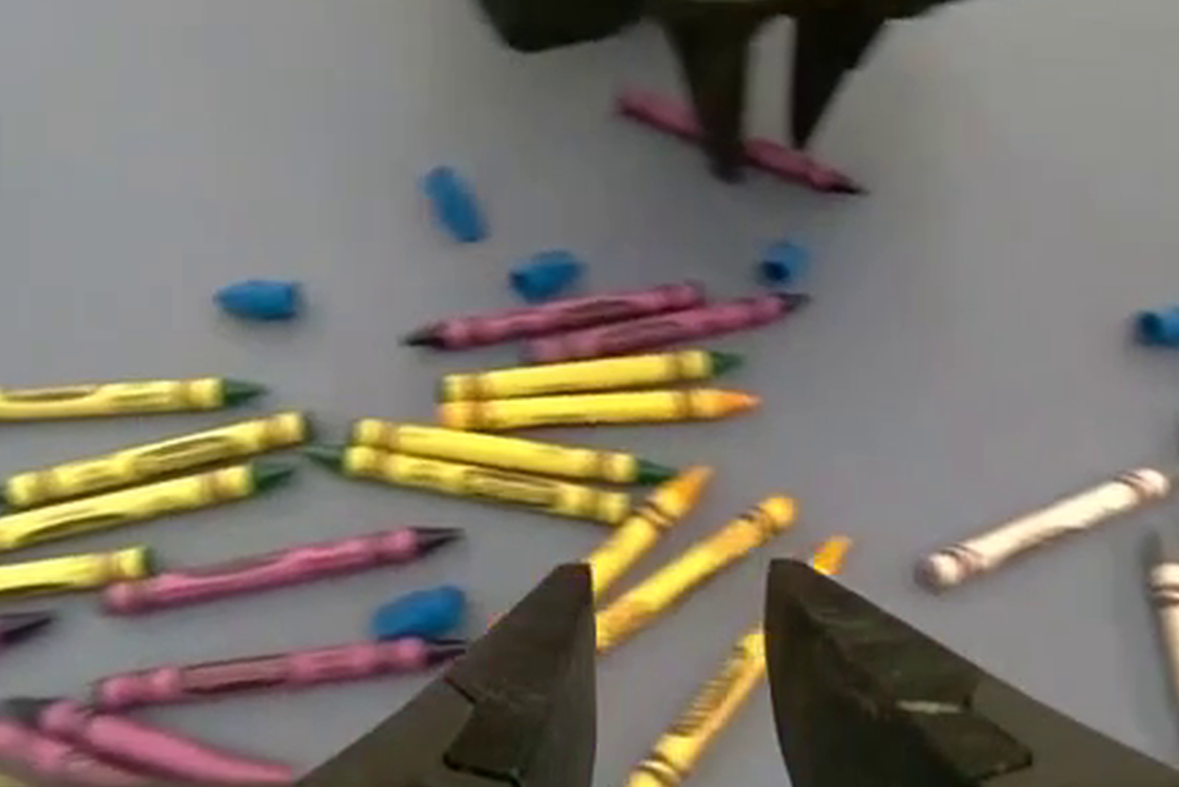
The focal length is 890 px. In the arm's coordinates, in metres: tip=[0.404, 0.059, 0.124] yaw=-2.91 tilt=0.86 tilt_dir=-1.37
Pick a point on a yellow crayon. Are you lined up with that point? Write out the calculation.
Yellow crayon: pixel (660, 772)
Going straight down, the gripper lands at: (624, 781)
Error right in the picture ≈ 0.009 m
Error up in the picture ≈ 0.002 m
Picture right, in the arm's axes = (cos(yaw), sin(yaw)) = (cos(-2.91), sin(-2.91)) = (-0.973, -0.230)
Picture up, in the arm's axes = (-sin(yaw), cos(yaw)) = (0.230, -0.973)
Move = error right × picture right + error up × picture up = 0.009 × (-0.973, -0.230) + 0.002 × (0.230, -0.973) = (-0.008, -0.004) m
Target = tip + move = (0.404, 0.059) + (-0.008, -0.004) = (0.396, 0.055) m
Distance to move = √((-0.008)² + (-0.004)²) = 0.009 m
Lined up (within 0.02 m)? 0.009 < 0.02, so yes
